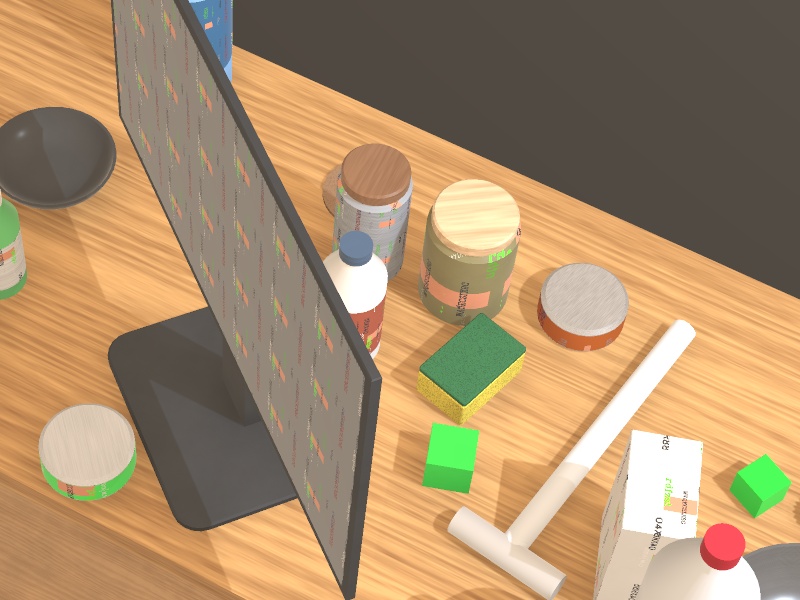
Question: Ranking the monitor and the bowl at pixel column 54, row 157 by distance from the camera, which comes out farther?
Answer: the bowl

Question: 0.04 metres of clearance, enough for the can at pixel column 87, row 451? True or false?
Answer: false

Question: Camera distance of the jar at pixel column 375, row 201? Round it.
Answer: 1.7 metres

